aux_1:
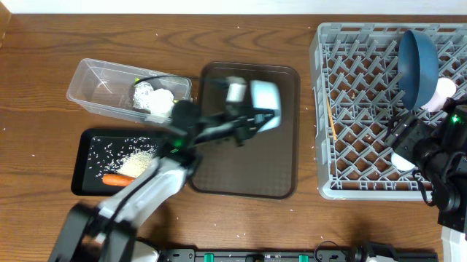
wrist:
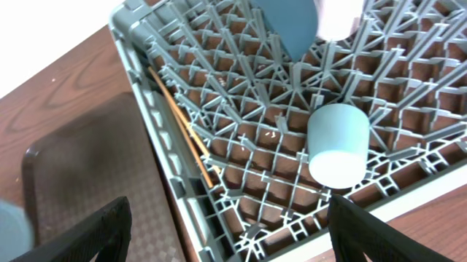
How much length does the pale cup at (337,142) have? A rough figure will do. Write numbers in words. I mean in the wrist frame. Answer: Ten centimetres
